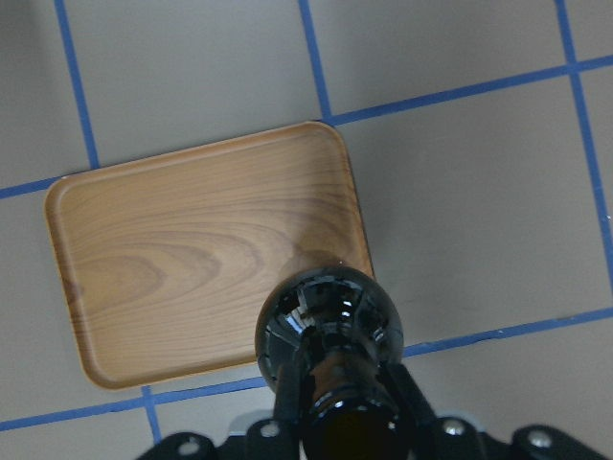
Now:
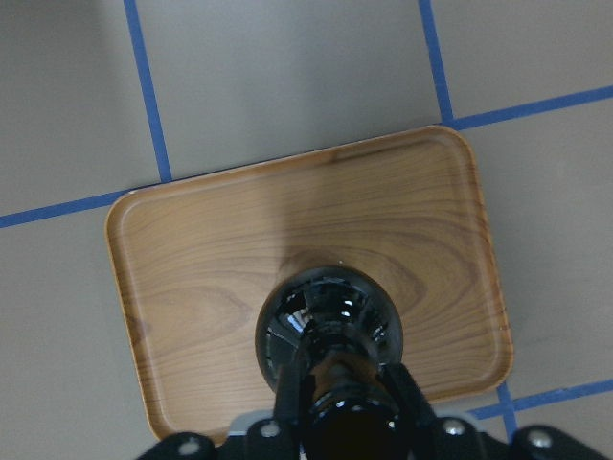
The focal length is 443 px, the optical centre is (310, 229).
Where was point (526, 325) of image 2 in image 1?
[394, 289]
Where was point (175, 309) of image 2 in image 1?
[104, 274]
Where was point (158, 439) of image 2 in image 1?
[91, 381]
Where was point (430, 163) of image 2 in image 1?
[313, 153]
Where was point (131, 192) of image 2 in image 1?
[65, 177]
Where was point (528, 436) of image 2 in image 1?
on the gripper
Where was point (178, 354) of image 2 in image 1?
[107, 311]
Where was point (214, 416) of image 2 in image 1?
[136, 363]
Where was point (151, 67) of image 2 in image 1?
[82, 73]
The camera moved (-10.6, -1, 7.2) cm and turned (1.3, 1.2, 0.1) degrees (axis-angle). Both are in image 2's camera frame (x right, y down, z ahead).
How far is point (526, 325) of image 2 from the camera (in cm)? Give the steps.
In image 1: (394, 289)
Lens distortion: small
Without the rotation = (394, 289) rotated by (-1.3, -1.2, -0.1) degrees = (385, 299)
Disparity in x = 385 - 526 = -141 px
Pixels from centre = 385 - 310 = 75 px
Depth = (focal length × move right - pixels from centre × move ahead) / disparity = (443 × (-10.6) - 75 × 7.2) / (-141) = (-4695.8 - 540) / (-141) = -5235.8 / (-141) = 37.1 cm
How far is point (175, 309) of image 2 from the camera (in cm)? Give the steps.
In image 1: (104, 274)
Lens distortion: small
Without the rotation = (104, 274) rotated by (-1.3, -1.2, -0.1) degrees = (92, 285)
Disparity in x = 92 - 175 = -83 px
Pixels from centre = 92 - 310 = -218 px
Depth = (focal length × move right - pixels from centre × move ahead) / disparity = (443 × (-10.6) - (-218) × 7.2) / (-83) = (-4695.8 - (-1569.6)) / (-83) = -3126.2 / (-83) = 37.7 cm
